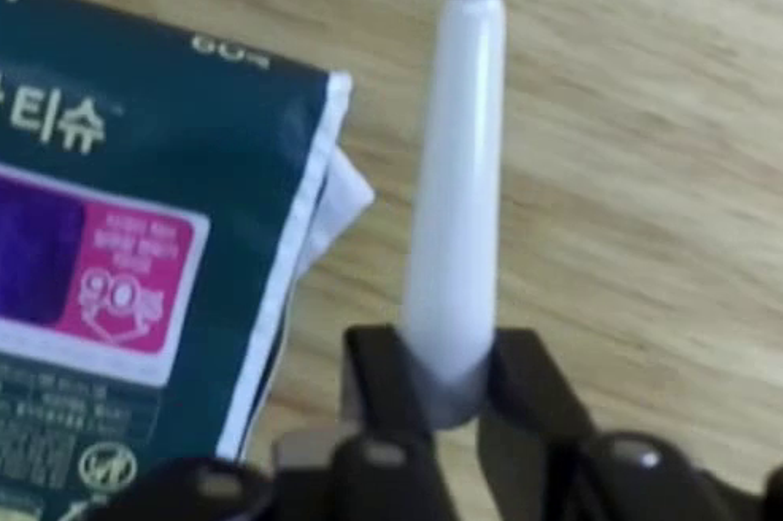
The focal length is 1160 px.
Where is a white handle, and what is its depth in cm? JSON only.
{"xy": [456, 221], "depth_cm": 15.8}
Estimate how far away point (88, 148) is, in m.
0.200
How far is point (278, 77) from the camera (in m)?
0.203
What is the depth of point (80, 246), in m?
0.205
